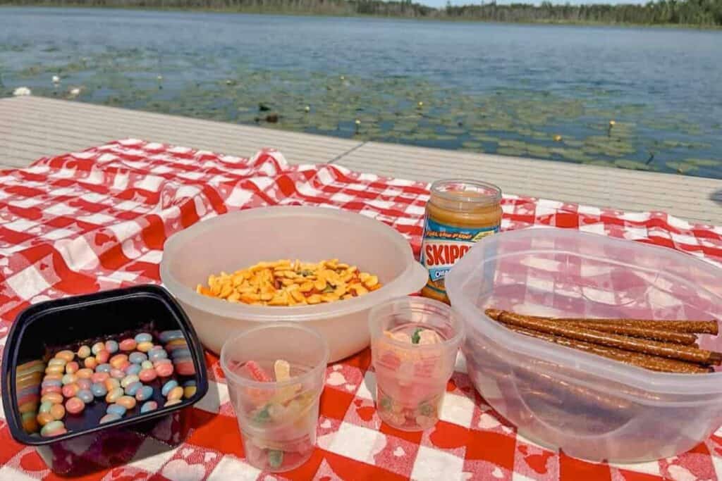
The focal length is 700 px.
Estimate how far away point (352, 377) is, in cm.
61.8
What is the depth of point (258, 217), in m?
0.75
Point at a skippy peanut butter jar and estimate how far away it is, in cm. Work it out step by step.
Position in the image: (455, 227)
Opposite edges: (422, 294), (479, 182)
Span in pixels = √((479 - 422)² + (294 - 182)²) = 126 px
Real span ≈ 11.3 cm
Distance from the camera = focal length · real span / span in pixels = 700 · 11.3 / 126 = 62.8 cm
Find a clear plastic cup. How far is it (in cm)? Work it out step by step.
Position in the image: (272, 398)
Opposite edges: (275, 323), (276, 472)
Span in pixels = √((276 - 275)² + (472 - 323)²) = 149 px
Real span ≈ 11.0 cm
Distance from the camera = focal length · real span / span in pixels = 700 · 11.0 / 149 = 51.7 cm
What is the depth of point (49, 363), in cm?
56.8
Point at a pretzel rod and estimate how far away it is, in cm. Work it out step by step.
Position in the image: (635, 324)
Opposite edges: (486, 310), (718, 328)
Span in pixels = √((718 - 486)² + (328 - 310)²) = 233 px
Real span ≈ 18.7 cm
Distance from the camera = focal length · real span / span in pixels = 700 · 18.7 / 233 = 56.2 cm
